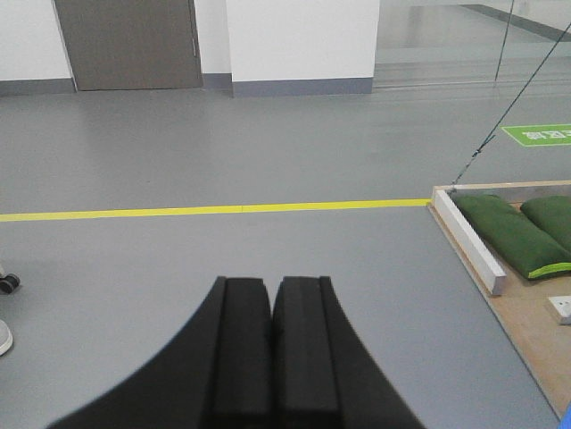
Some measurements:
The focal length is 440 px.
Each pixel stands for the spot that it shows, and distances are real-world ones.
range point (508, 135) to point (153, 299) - 2.0 m
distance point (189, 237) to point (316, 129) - 1.2 m
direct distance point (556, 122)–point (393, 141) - 1.0 m
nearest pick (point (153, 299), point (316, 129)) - point (153, 299)
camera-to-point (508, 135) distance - 2.4 m
